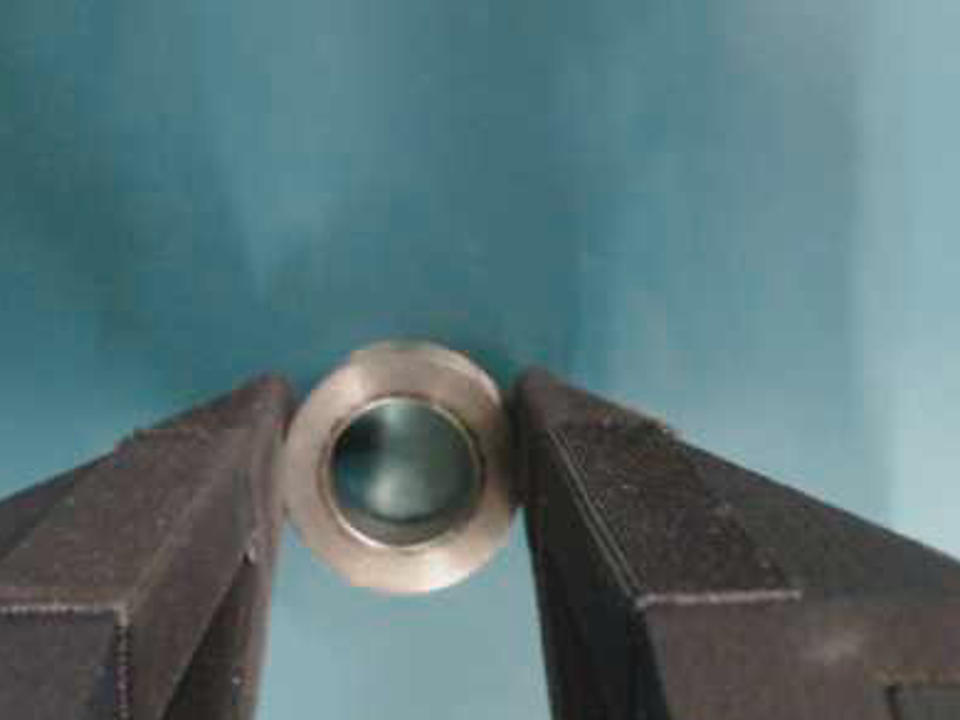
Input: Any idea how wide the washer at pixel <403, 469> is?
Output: Probably around 2 cm.
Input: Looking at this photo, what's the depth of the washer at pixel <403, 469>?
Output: That's 16 cm.
